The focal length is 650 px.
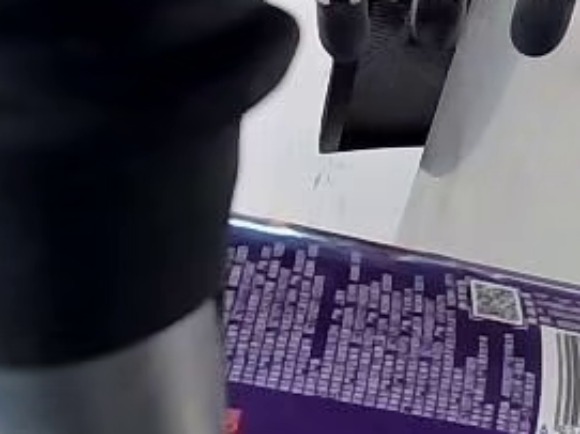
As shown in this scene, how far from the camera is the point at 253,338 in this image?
144mm

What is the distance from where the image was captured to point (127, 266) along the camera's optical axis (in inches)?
2.44

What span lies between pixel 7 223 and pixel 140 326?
1.7cm

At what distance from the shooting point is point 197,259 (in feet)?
0.22

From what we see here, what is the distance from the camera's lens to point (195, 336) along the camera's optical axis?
0.07m

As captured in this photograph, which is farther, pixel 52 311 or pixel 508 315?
pixel 508 315

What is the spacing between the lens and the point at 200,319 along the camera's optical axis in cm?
7.2

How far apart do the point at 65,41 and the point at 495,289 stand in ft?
0.44

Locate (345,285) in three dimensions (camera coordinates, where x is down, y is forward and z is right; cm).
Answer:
(1.6, 15.2, 1.3)

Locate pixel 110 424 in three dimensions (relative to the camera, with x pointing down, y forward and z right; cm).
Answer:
(2.2, 7.1, -1.9)

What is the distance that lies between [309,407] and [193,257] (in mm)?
86

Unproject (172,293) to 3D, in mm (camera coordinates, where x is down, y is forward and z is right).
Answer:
(8, 67, -12)

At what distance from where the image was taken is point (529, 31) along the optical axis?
0.17 m

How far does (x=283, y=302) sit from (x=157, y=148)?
0.312ft

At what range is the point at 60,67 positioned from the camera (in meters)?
0.05

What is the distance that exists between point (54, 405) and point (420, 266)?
10.9 centimetres

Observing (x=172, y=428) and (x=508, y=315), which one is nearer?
(x=172, y=428)

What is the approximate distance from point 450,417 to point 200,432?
0.271 feet

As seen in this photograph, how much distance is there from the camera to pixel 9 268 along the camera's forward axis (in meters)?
0.06

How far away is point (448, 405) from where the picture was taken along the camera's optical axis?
14.5 cm
